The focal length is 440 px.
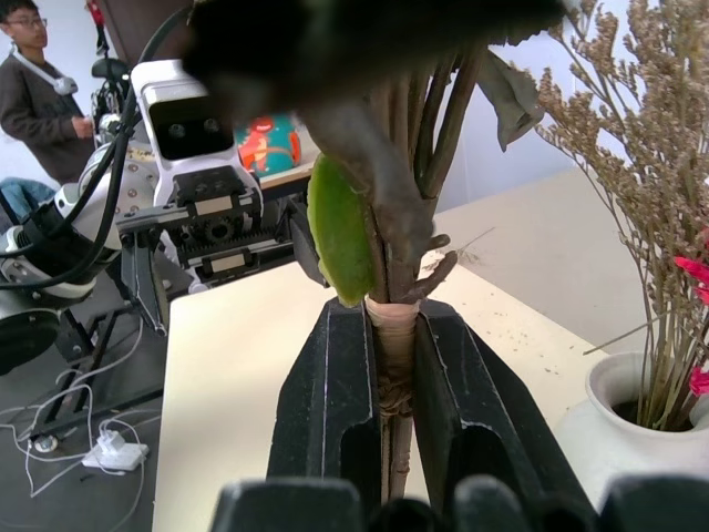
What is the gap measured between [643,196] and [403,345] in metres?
0.125

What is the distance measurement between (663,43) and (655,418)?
14.5 centimetres

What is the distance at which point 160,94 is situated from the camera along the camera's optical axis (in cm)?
21.1

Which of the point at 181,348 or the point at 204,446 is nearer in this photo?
the point at 204,446

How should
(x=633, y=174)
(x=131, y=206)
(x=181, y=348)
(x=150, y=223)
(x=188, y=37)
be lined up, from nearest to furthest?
(x=188, y=37) < (x=633, y=174) < (x=150, y=223) < (x=131, y=206) < (x=181, y=348)

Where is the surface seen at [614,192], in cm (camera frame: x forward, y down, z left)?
(16.5, -2.8, -10.1)

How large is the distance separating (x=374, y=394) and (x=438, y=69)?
5.1 cm

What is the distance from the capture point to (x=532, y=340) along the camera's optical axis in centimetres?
42.2

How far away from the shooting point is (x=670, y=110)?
0.141 meters

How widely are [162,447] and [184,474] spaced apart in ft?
0.152

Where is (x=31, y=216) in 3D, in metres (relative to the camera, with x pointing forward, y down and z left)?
(0.305, -0.034, 0.225)

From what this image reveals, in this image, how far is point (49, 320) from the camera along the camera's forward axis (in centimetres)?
32.9

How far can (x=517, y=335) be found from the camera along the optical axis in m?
0.436

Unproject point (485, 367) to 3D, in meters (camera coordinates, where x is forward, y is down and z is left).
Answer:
(0.070, 0.016, -0.022)

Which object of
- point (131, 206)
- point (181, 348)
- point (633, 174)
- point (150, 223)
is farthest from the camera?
point (181, 348)

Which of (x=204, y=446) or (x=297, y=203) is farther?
(x=204, y=446)

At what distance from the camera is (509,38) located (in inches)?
2.52

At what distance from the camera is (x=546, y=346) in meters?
0.412

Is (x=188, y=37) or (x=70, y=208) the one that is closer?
(x=188, y=37)

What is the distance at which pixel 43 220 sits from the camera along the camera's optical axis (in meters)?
0.303

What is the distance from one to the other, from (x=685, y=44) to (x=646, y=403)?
140mm

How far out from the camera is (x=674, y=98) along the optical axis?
14.0 cm

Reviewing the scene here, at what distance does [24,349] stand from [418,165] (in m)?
0.368
